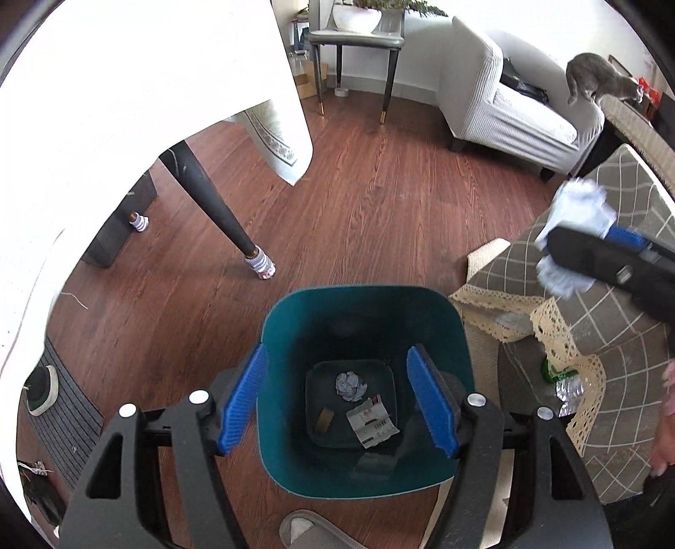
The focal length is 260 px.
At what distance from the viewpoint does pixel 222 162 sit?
34.35 inches

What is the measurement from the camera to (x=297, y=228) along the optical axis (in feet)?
2.282

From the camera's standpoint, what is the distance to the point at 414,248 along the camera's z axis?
66.7 cm

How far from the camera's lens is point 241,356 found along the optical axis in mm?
519

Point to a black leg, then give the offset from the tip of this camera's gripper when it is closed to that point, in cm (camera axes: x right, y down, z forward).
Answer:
[211,203], offset (-20.0, -15.8, 24.2)

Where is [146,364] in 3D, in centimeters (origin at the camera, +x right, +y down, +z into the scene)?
(-46.6, 20.8, 48.9)

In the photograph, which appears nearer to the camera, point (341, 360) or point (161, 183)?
point (341, 360)

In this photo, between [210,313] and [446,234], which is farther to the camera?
[446,234]

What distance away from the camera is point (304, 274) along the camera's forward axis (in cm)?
62.3

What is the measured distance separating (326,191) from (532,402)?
775mm

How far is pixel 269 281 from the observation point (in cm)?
61.2

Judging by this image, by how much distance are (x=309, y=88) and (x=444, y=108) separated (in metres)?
0.744

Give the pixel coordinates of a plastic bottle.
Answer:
[570, 387]

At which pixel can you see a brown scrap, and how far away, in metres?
(324, 420), 0.445 metres

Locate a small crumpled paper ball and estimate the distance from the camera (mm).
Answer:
(351, 385), 456 mm

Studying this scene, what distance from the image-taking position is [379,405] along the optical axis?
0.450 meters

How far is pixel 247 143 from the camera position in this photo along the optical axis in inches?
36.88

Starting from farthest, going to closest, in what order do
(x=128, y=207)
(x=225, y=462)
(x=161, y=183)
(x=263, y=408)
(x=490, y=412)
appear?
(x=161, y=183), (x=128, y=207), (x=225, y=462), (x=263, y=408), (x=490, y=412)

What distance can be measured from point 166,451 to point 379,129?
134.4 centimetres

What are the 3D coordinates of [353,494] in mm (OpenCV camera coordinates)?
(17, 202, 182)

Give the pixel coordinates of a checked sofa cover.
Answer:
(591, 304)

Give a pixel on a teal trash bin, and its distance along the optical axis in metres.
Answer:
(363, 304), 0.317 metres

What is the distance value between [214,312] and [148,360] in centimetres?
22.2
